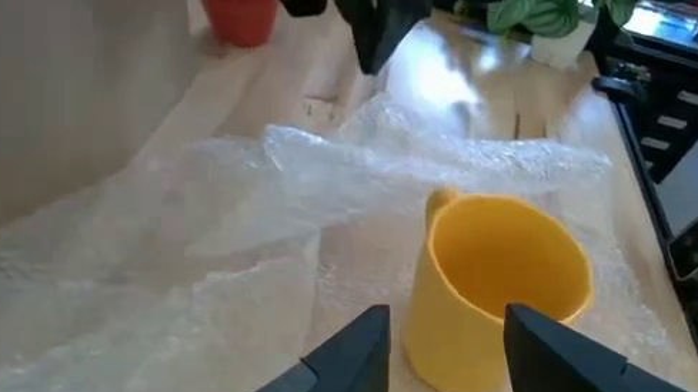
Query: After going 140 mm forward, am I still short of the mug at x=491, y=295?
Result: Yes.
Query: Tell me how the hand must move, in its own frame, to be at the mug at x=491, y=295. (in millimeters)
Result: right by 53, down by 76, forward by 177
